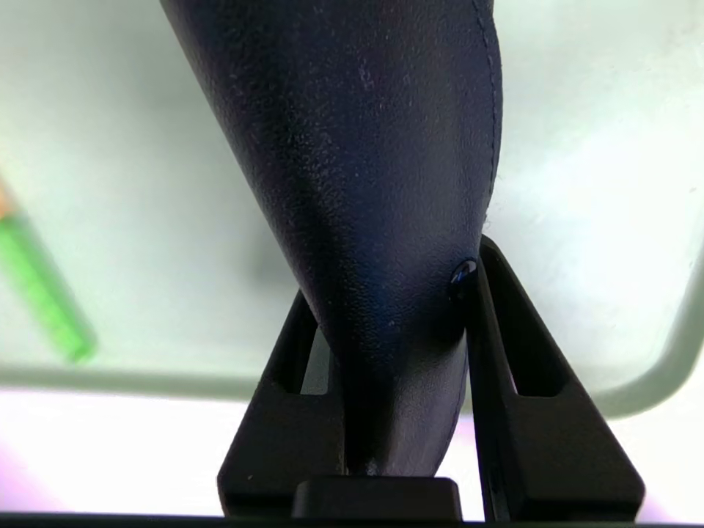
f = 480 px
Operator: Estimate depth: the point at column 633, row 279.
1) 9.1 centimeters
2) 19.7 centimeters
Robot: 2
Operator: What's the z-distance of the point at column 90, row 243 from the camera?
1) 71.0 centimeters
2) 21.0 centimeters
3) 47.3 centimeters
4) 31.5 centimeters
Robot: 2
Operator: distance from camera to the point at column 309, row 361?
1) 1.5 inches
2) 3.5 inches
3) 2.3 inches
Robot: 2
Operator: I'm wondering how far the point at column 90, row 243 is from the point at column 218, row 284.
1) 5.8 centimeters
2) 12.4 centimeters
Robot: 1
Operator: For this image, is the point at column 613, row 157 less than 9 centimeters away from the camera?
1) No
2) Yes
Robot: 1
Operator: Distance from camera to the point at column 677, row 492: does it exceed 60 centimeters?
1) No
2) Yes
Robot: 1
